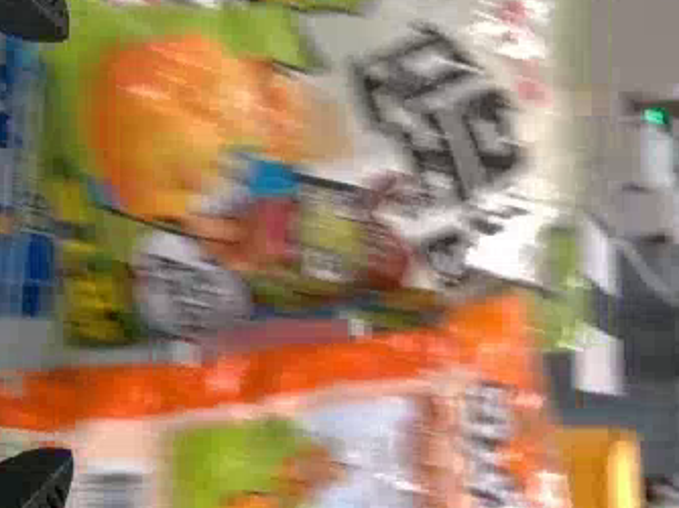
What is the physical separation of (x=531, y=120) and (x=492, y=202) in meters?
0.035

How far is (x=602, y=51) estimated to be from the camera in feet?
6.457

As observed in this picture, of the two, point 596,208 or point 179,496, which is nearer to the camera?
point 179,496

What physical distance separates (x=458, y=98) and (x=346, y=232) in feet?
0.221

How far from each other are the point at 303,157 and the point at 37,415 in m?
0.127

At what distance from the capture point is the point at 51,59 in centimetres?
30.4

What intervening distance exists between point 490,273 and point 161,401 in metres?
0.128

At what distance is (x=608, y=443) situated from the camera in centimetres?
308.2

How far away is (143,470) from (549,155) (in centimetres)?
18.6

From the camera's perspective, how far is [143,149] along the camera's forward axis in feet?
0.963

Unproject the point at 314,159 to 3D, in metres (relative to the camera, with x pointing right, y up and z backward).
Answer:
(-0.009, 0.035, -0.300)

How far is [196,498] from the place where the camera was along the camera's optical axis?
0.868 feet

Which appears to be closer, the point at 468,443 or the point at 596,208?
the point at 468,443

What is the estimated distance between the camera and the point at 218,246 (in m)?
0.297

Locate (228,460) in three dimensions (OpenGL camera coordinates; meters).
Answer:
(-0.036, -0.068, -0.269)

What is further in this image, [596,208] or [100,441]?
[596,208]

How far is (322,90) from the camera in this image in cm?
30.6

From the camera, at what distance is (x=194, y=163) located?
294 millimetres

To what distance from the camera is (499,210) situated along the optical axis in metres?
0.304

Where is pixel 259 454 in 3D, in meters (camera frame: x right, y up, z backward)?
(-0.026, -0.067, -0.271)

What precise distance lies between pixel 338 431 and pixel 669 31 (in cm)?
186.1
